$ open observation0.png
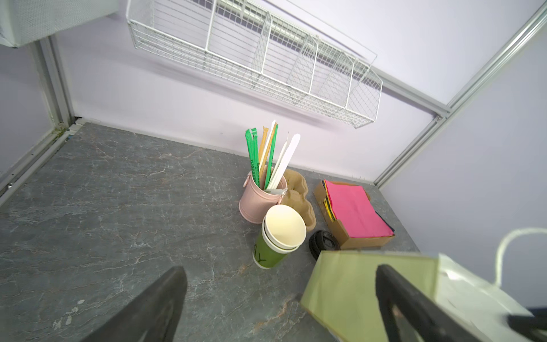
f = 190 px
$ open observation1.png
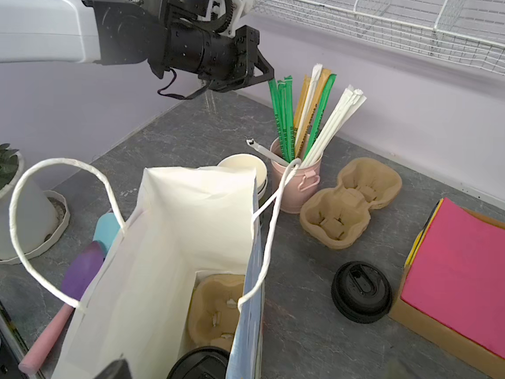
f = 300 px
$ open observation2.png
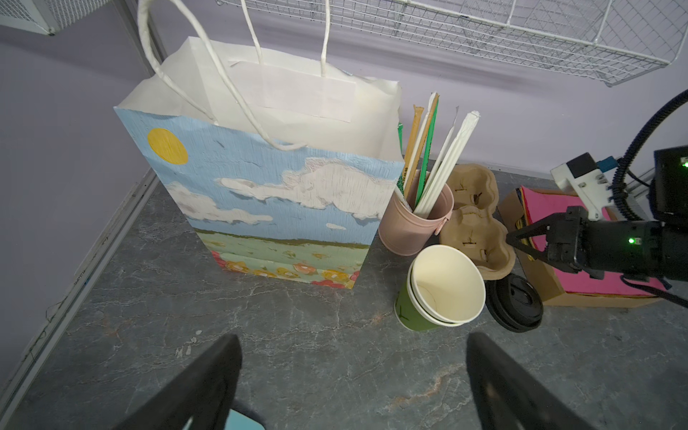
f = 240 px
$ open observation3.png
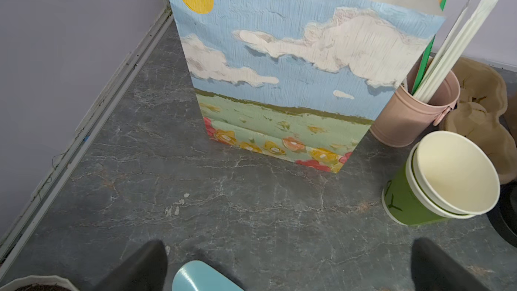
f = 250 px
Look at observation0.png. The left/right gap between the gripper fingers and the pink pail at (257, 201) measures 0.04 meters left.
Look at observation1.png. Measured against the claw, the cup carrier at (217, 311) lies left.
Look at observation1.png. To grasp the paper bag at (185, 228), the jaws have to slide left.
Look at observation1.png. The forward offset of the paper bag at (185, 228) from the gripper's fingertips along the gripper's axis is 0.25 meters.
